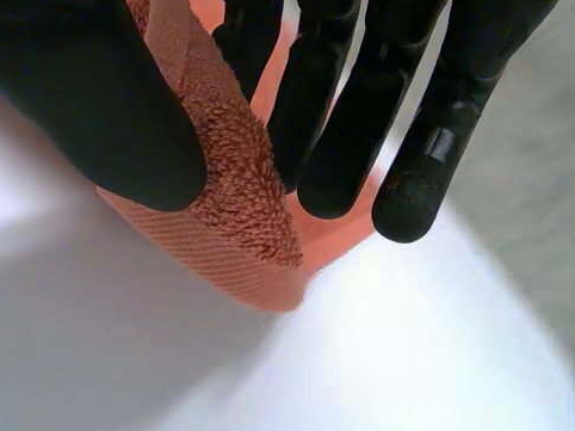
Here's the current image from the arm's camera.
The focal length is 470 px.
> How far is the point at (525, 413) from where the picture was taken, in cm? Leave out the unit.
37.3
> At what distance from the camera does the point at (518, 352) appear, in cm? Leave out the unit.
43.9
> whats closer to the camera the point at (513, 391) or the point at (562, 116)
point at (513, 391)
